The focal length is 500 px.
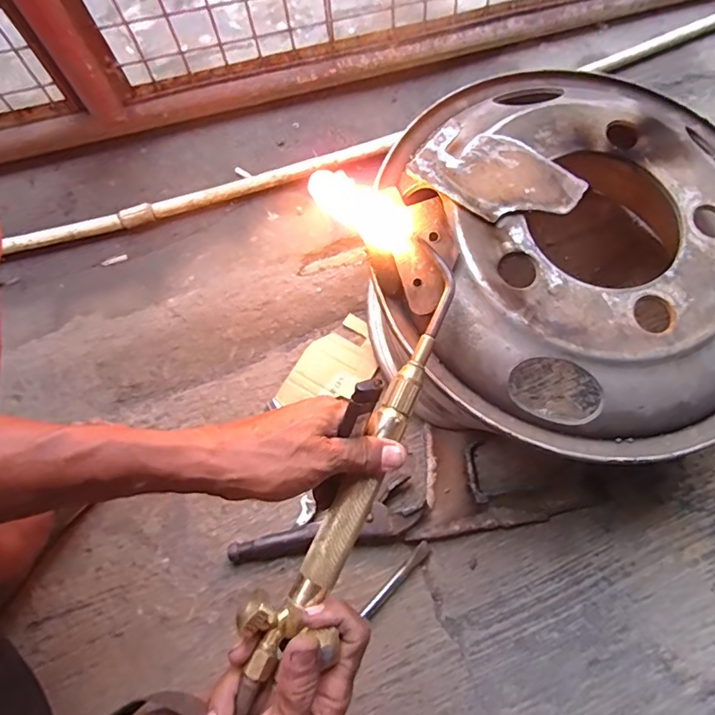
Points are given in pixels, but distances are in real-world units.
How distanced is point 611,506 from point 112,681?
0.565 m

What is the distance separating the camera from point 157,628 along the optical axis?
22.09 inches

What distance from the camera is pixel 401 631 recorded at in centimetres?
53.7

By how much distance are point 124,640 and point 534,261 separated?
0.565 m

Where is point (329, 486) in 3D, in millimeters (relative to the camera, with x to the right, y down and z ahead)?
(-19, 95, 381)

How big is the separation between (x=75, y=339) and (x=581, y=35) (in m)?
0.905

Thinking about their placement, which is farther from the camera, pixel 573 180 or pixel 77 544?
pixel 77 544

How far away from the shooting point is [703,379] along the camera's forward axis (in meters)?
0.409

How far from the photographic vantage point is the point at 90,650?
56.1 cm

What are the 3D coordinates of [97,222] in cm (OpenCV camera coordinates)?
(-35.1, -18.6, 71.6)

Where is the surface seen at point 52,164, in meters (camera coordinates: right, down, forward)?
(-0.446, -0.288, 0.777)

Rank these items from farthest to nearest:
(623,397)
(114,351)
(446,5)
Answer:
(446,5) > (114,351) > (623,397)

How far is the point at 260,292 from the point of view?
658 mm

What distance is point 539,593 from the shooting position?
538mm

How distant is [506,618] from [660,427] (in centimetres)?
26.8

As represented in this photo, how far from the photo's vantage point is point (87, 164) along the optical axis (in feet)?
2.543

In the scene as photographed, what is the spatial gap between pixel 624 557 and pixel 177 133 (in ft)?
2.735

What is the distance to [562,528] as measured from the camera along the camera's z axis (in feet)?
1.834

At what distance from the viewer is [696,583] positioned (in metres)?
0.531

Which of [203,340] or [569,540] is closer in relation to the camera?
[569,540]

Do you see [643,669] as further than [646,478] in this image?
No

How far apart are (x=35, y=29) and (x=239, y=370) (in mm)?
463

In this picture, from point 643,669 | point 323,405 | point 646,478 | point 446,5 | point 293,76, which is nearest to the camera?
point 323,405
